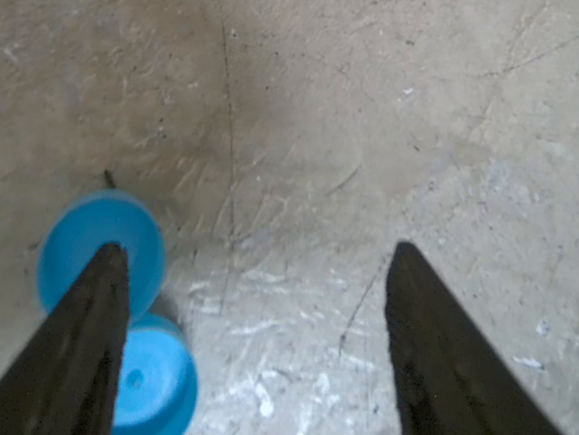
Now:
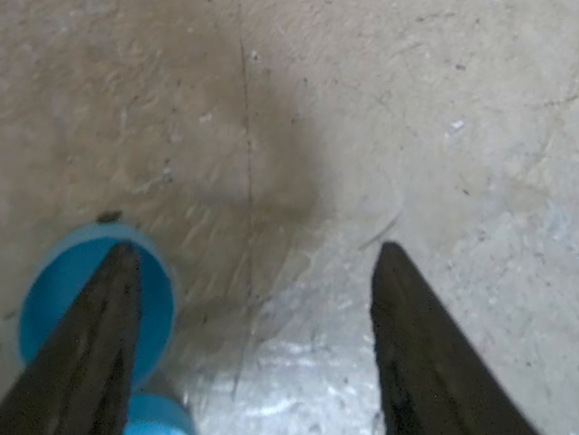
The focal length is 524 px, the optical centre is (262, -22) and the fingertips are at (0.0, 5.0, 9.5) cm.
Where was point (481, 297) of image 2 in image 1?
[431, 238]
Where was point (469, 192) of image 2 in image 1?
[420, 149]
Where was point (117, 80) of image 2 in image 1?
[119, 54]
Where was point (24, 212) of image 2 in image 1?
[44, 161]
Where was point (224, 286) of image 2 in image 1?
[211, 225]
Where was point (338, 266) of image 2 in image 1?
[307, 209]
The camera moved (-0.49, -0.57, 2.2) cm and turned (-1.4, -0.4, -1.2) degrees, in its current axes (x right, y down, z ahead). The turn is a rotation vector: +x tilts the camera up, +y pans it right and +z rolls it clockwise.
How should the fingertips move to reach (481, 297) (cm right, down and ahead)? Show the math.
Match in image 1: (431, 238)
Lens distortion: small
Without the rotation = (431, 238) rotated by (1.4, 0.4, 1.2) degrees = (428, 226)
Shift in y = 226 − 297 = -71 px
Pixels from centre = 226 − (-22) = 248 px
Depth = (focal length × move down − pixels from centre × move ahead) ÷ shift = (524 × (-0.57) − 248 × 2.2) ÷ (-71) = (-298.68 − 545.6) ÷ (-71) = -844.28 ÷ (-71) = 11.9 cm
Right of the camera ≈ 5.0 cm
Down from the camera ≈ 6.8 cm
From the fingertips = (right, down, depth) − fingertips = (5.0, 6.8, 11.9) − (0.0, 5.0, 9.5) = (5.0, 1.8, 2.4) cm
Would closing now pinch that exact spot? no
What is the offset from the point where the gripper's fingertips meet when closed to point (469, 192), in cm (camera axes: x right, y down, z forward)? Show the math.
Match in image 1: (420, 149)
Lens distortion: small
Without the rotation = (420, 149) rotated by (1.4, 0.4, 1.2) degrees = (419, 139)
Shift in y = 139 − 192 = -53 px
Pixels from centre = 139 − (-22) = 161 px
Depth = (focal length × move down − pixels from centre × move ahead) ÷ shift = (524 × (-0.57) − 161 × 2.2) ÷ (-53) = (-298.68 − 354.2) ÷ (-53) = -652.88 ÷ (-53) = 12.3 cm
Right of the camera ≈ 4.9 cm
Down from the camera ≈ 4.7 cm
From the fingertips = (right, down, depth) − fingertips = (4.9, 4.7, 12.3) − (0.0, 5.0, 9.5) = (4.9, -0.3, 2.8) cm
Would closing now pinch that exact spot? no
